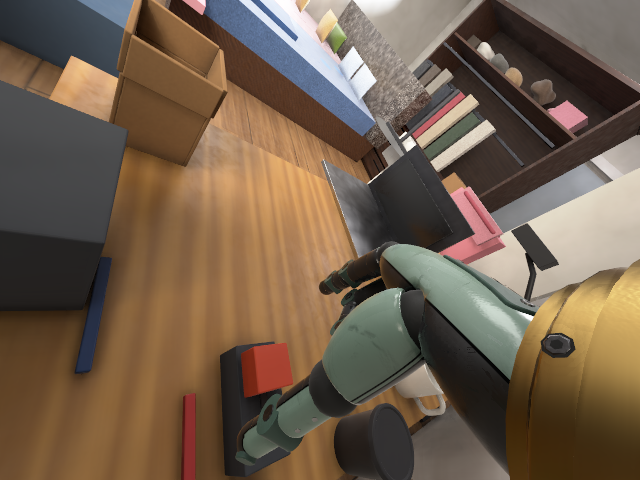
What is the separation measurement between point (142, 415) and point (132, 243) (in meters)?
0.21

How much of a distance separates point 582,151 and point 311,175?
301.2 cm

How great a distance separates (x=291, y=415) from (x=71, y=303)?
11.70 inches

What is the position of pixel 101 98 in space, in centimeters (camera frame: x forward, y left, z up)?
(42.7, 38.1, 24.7)

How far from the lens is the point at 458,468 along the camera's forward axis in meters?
1.02

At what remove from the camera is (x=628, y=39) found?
2748mm

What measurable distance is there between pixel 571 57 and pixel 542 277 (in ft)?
7.98

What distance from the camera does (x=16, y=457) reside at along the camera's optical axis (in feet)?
0.66

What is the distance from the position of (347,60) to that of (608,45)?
10.572ft

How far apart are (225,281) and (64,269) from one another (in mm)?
216

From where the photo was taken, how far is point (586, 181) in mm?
3226

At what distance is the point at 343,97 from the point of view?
9.209ft

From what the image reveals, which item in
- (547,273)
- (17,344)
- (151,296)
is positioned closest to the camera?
(17,344)

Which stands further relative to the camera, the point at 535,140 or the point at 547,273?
the point at 535,140

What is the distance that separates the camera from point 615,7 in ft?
8.62

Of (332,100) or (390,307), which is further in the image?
(332,100)

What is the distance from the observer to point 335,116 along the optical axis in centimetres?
298.9

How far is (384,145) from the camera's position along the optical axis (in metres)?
3.56

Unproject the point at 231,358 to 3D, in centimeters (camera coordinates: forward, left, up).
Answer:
(31.7, 11.4, -15.3)

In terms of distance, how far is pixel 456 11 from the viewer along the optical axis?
16.244 feet

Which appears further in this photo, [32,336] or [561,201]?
[561,201]

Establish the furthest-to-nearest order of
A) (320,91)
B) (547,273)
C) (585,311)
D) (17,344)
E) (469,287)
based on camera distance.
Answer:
(320,91)
(547,273)
(17,344)
(469,287)
(585,311)

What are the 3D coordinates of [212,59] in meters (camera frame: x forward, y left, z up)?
(0.450, 0.198, 0.332)
